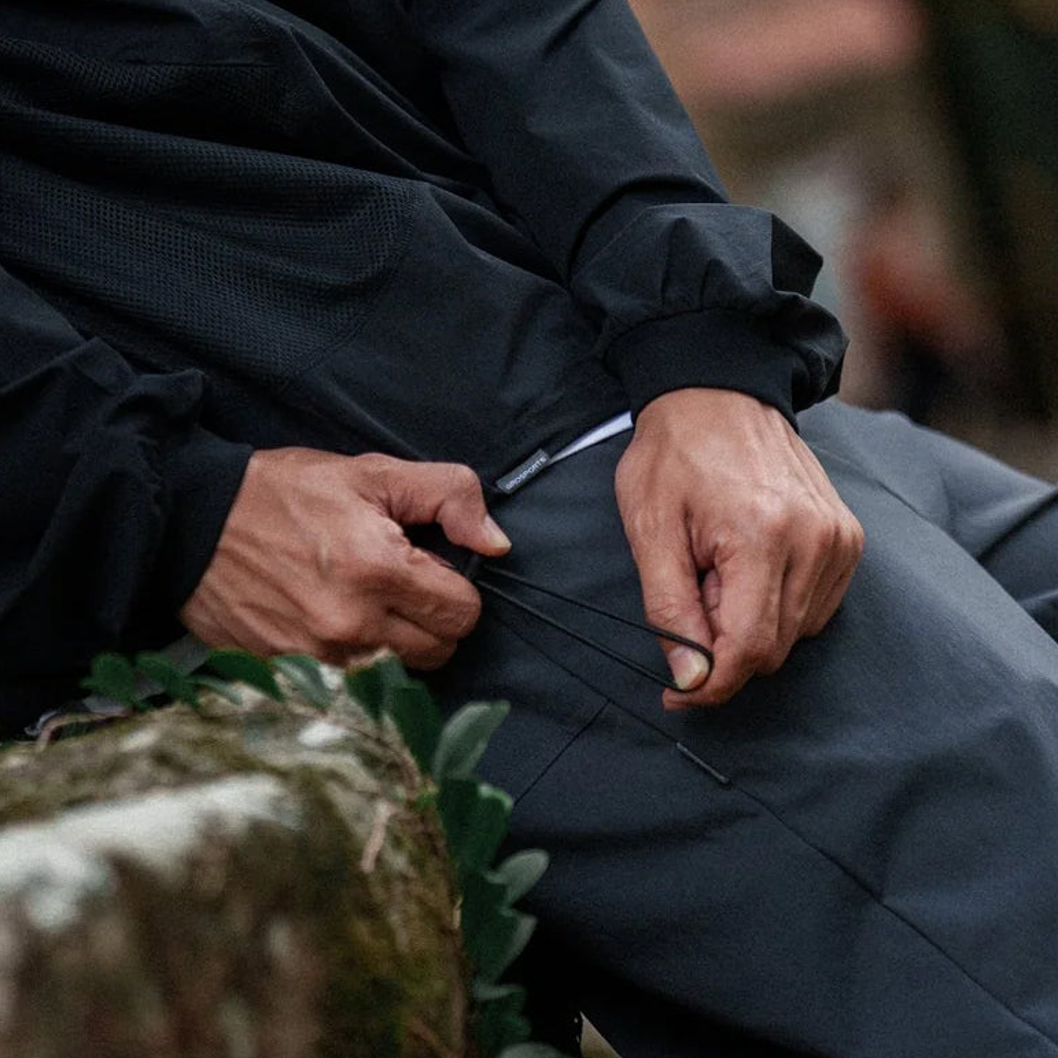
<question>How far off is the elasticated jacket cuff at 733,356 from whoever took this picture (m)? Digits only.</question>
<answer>1.29</answer>
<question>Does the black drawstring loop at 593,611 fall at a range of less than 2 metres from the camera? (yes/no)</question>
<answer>Yes.</answer>
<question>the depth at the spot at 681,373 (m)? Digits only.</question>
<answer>1.28</answer>
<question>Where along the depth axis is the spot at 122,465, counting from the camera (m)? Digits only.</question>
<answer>1.24</answer>
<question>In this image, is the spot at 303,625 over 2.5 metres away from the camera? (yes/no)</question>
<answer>No.</answer>
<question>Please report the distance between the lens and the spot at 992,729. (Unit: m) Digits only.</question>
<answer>1.22</answer>
